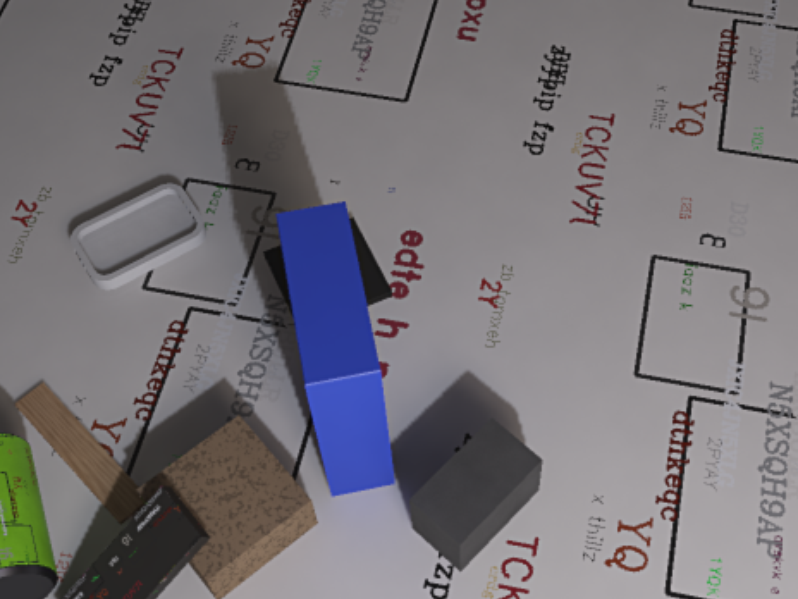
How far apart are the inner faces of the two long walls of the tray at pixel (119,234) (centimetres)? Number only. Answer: 5.2
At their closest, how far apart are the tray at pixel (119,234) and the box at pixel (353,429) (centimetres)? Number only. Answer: 13.1
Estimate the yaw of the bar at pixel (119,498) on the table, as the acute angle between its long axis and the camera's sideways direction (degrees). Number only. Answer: 47
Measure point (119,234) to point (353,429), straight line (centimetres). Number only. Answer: 32.2
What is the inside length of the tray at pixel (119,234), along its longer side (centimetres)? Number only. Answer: 9.0
